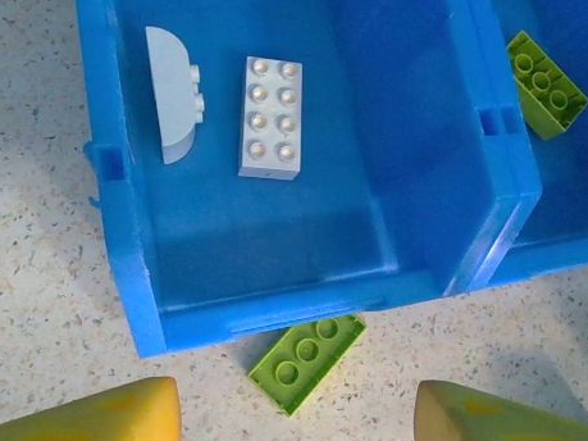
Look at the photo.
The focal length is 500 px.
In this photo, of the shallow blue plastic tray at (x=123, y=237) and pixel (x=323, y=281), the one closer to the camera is the shallow blue plastic tray at (x=123, y=237).
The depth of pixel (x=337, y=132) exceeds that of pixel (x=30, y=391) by 5.8 cm.
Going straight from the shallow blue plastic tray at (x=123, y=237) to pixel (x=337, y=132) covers 17.3 cm.
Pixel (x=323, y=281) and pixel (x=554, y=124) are 17.7 cm apart.
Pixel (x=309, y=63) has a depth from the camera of 30.4 cm.
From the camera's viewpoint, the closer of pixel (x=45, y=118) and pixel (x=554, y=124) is pixel (x=45, y=118).
